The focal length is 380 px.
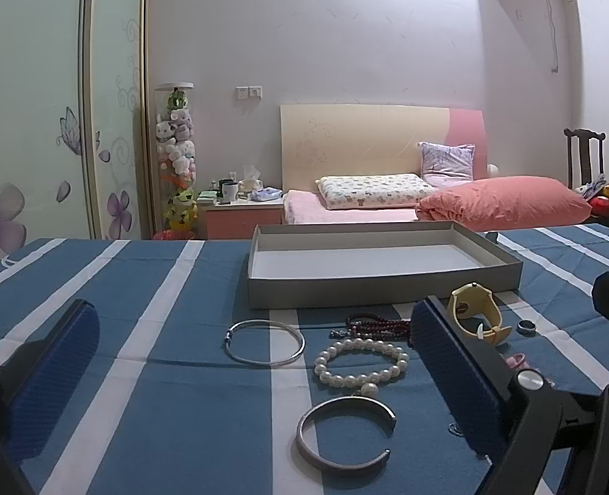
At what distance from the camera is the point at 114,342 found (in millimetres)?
306

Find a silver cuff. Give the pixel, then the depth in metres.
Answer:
[345, 436], 0.221 metres

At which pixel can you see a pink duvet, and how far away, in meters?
(504,204), 1.314 meters

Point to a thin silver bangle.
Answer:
[265,344]

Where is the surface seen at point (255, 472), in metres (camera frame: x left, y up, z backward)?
(0.024, -0.133, -0.190)

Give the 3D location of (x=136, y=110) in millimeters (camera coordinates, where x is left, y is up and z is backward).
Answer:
(1020, 822, -2011)

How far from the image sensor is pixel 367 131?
7.607 ft

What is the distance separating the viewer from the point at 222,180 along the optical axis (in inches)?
89.43

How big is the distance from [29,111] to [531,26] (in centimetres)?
339.3

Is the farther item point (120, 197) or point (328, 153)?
point (328, 153)

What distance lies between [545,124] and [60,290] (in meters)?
3.30

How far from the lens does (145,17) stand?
1973 mm

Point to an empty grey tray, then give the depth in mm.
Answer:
(381,286), 386 mm

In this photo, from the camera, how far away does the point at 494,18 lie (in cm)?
222.7

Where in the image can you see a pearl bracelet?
(361,366)

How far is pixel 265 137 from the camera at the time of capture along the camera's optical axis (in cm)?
233.0

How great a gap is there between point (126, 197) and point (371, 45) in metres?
1.84

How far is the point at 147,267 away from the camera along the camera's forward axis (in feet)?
1.58

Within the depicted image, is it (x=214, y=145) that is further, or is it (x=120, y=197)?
(x=214, y=145)

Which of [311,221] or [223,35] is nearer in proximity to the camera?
[311,221]

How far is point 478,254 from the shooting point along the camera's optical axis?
50.3 centimetres

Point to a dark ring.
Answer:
(526, 326)

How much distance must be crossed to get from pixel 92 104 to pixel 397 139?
1.84 metres
